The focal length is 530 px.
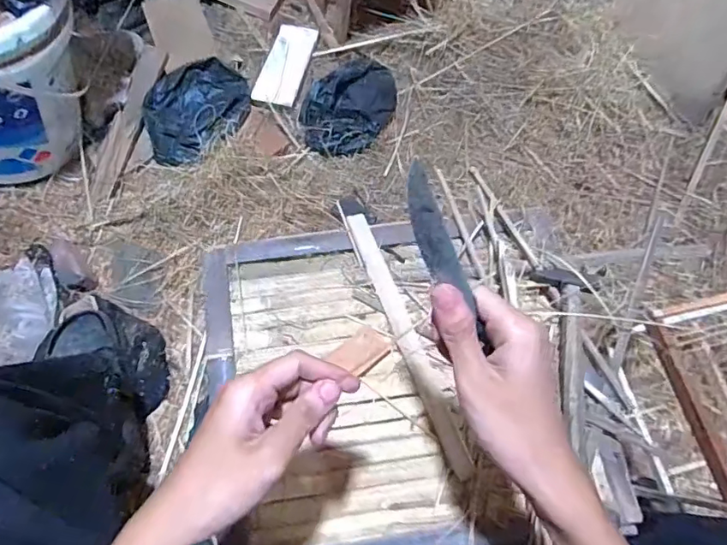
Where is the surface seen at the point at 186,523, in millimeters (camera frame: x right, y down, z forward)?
(-98, 136, 293)

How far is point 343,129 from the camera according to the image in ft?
3.497

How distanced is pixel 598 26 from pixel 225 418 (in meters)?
1.121

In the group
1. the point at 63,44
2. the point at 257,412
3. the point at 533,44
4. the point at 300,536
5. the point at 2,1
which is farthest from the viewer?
the point at 533,44

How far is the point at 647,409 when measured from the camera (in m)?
0.914

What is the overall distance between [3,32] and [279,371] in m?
0.706

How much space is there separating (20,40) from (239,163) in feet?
1.280

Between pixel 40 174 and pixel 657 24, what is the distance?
127.4 cm

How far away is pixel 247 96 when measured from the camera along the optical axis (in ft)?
3.442

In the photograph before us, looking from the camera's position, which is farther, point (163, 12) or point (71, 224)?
point (163, 12)

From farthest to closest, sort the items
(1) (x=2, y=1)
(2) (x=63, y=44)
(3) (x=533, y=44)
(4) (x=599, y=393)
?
(3) (x=533, y=44), (2) (x=63, y=44), (1) (x=2, y=1), (4) (x=599, y=393)

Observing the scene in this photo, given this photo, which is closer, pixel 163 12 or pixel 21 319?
pixel 21 319

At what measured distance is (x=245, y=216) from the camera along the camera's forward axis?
38.27 inches

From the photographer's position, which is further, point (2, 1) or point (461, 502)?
point (2, 1)

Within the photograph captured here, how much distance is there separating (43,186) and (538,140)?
1.001m

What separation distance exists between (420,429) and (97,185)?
2.623 ft

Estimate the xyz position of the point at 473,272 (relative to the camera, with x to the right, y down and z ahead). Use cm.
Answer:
(12.1, -0.2, 60.4)

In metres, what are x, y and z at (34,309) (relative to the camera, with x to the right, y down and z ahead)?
(-0.546, 0.060, 0.846)

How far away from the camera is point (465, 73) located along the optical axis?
1127 millimetres

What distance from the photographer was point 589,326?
57.4 cm

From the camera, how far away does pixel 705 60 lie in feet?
3.624

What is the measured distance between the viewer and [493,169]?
1079 millimetres

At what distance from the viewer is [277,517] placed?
502 millimetres
